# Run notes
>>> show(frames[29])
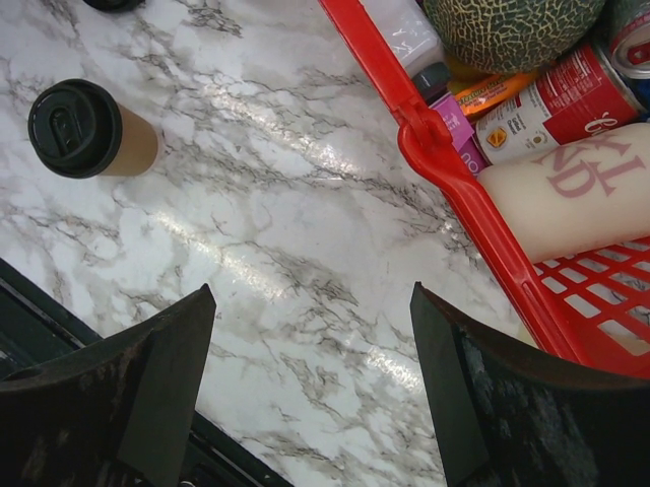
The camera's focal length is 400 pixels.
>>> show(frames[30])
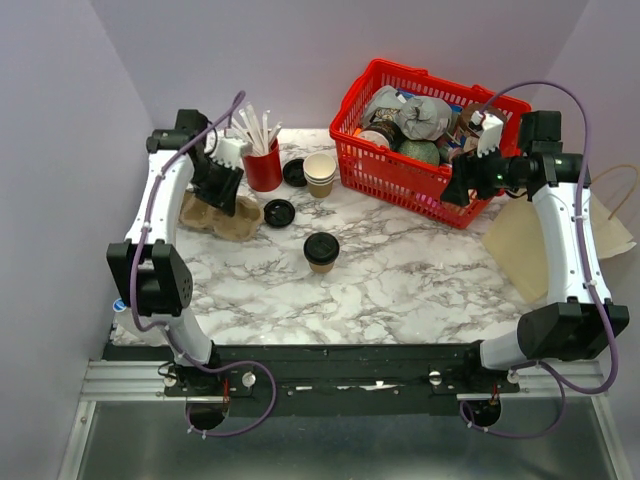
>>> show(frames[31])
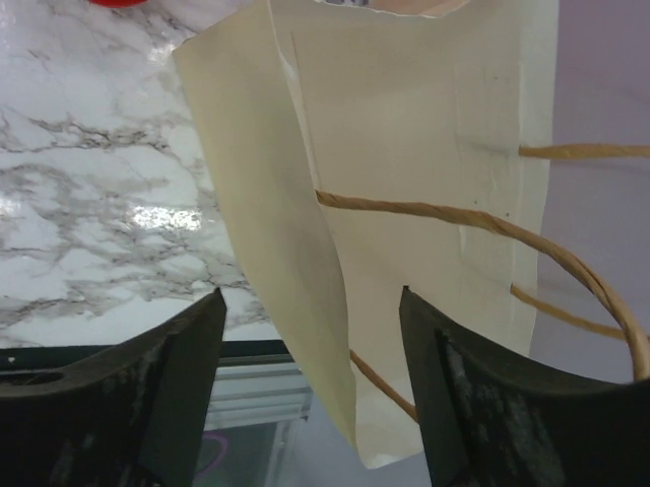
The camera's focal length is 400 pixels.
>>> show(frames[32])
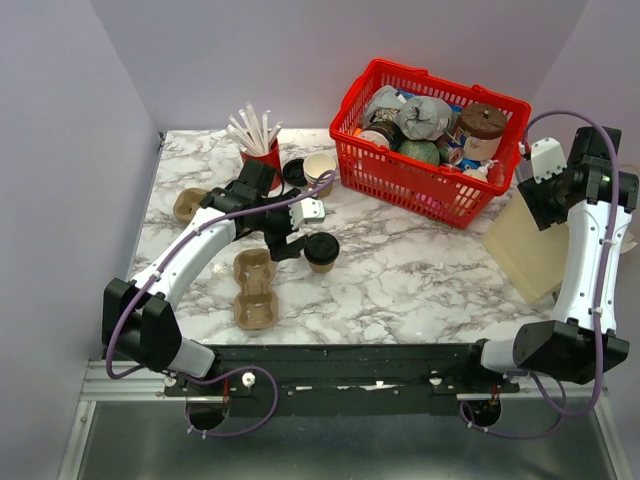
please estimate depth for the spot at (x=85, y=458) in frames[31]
about 6.4 cm
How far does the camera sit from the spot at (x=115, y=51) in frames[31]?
about 31.7 cm
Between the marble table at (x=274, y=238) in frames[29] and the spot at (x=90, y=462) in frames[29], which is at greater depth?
the marble table at (x=274, y=238) in frames[29]
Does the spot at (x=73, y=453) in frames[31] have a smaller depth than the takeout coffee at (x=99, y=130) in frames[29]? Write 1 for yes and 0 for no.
1
